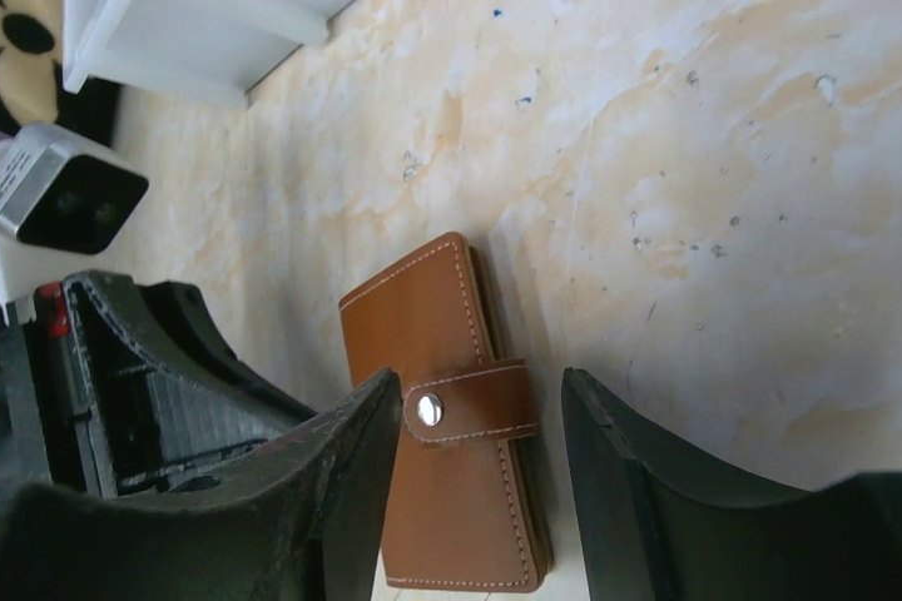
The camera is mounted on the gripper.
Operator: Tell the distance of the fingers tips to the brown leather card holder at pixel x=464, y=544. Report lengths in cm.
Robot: 5.3
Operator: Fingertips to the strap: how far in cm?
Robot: 0.9
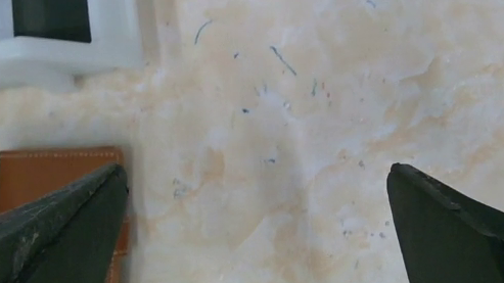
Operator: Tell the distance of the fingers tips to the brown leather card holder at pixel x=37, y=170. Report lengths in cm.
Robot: 17.5
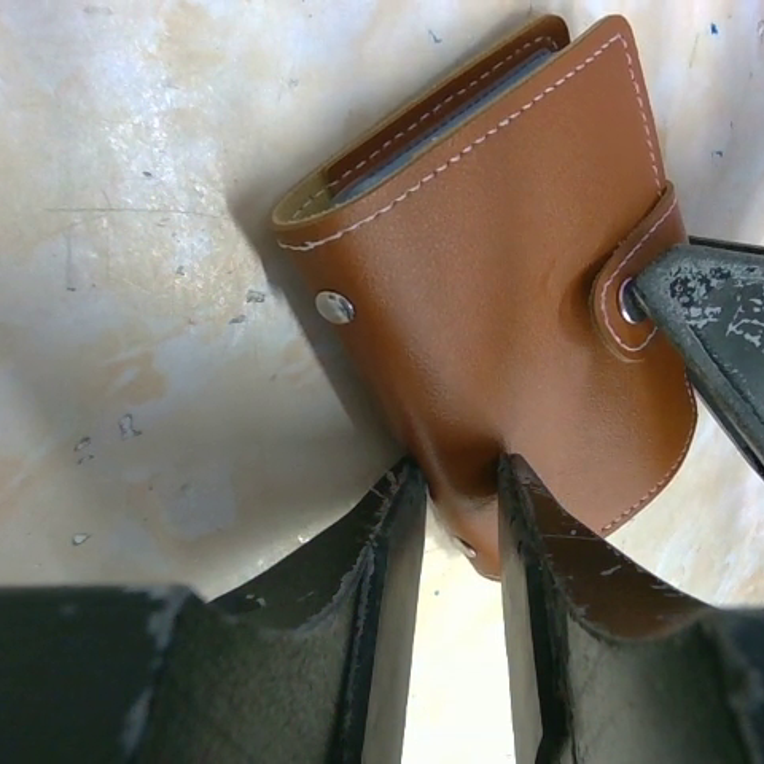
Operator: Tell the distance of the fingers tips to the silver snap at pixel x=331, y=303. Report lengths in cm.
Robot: 5.3
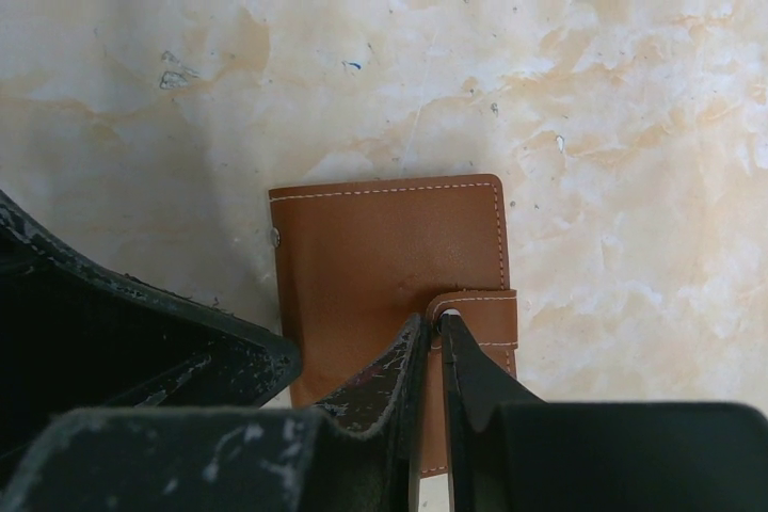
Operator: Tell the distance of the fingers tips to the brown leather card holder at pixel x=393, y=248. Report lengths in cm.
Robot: 2.9
